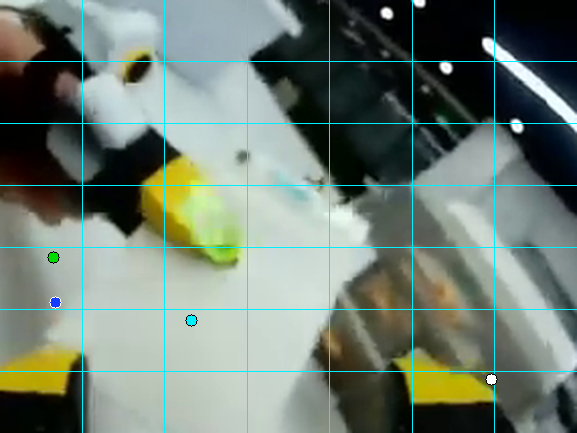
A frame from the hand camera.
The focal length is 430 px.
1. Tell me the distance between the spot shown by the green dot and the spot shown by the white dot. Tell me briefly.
Roughly 32.0 cm.
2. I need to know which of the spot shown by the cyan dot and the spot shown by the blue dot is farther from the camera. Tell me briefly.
That's the spot shown by the blue dot.
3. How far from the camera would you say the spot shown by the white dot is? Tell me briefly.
Maybe 28.0 cm.
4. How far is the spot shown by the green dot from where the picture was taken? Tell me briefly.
Roughly 25.3 cm from the viewpoint.
